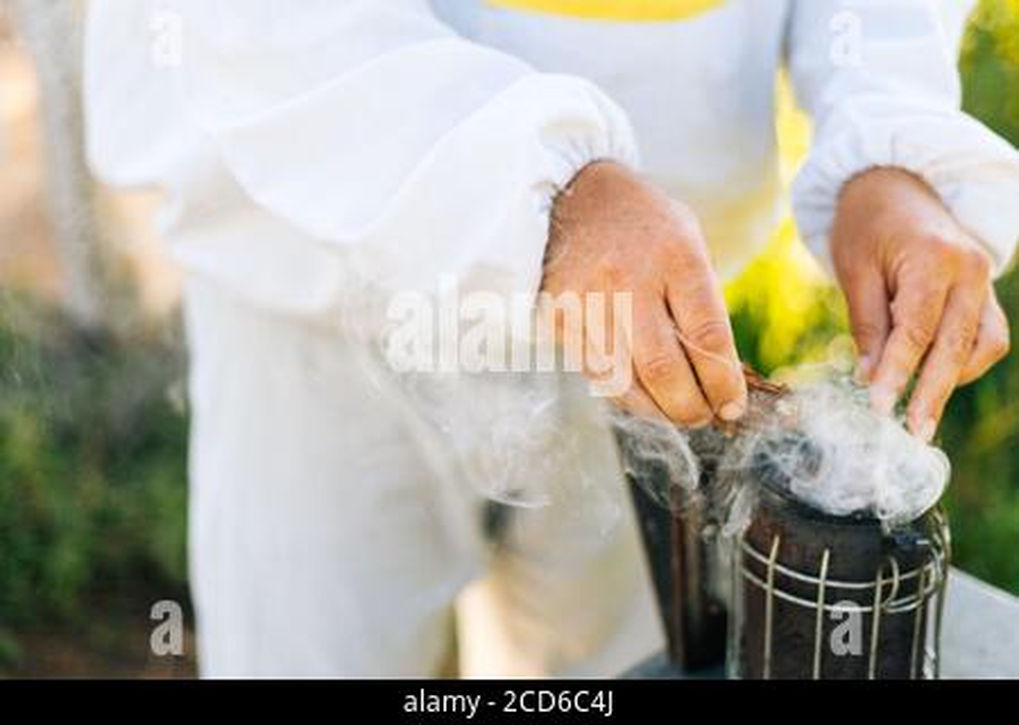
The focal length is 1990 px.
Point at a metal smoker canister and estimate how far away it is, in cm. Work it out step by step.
Position in the image: (834, 594)
Endpoints: (732, 581), (940, 606)
Size in the image = √((940 − 732)² + (606 − 581)²) = 209 px
Physical size ≈ 11.0 cm
Depth = focal length × physical size / size in the image = 1990 × 11.0 / 209 = 104.7 cm
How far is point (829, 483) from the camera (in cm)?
102.8
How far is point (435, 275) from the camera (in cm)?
105.4
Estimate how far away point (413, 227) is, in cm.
104.4
